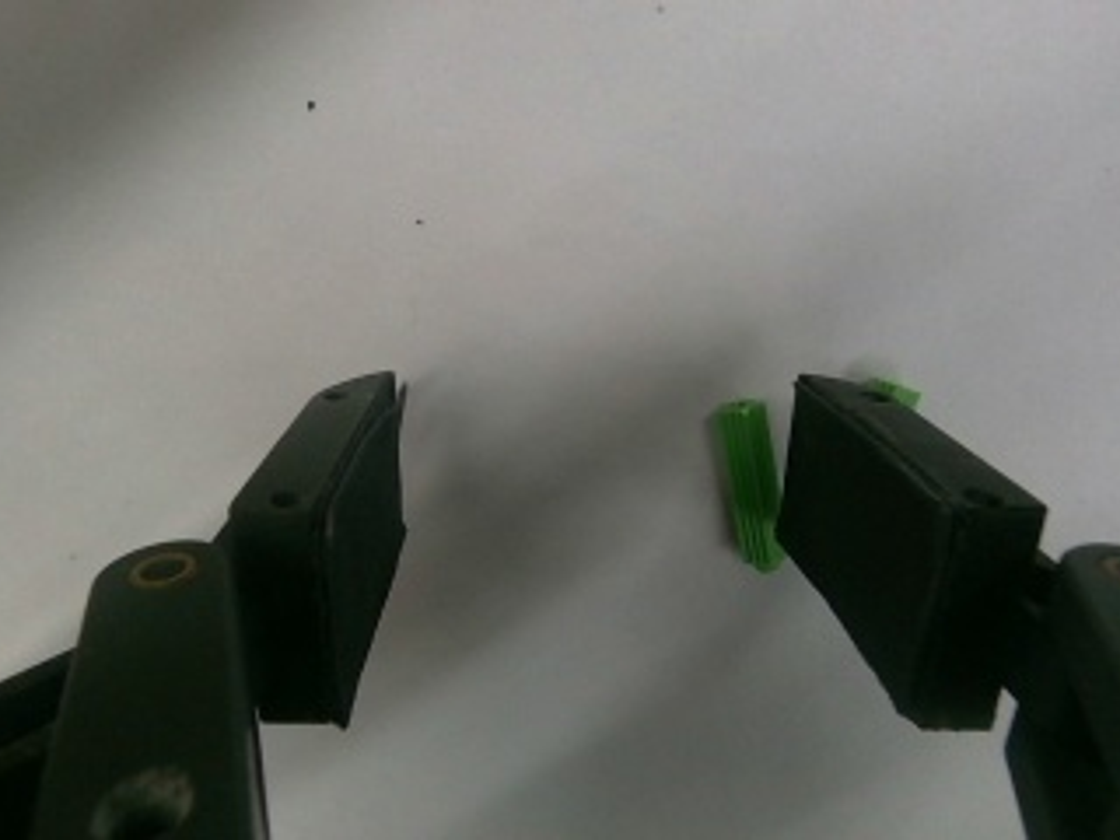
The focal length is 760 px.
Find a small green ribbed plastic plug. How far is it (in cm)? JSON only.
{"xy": [747, 481], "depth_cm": 11.5}
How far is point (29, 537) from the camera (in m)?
0.13
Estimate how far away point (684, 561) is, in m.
0.12
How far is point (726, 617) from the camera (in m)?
0.12
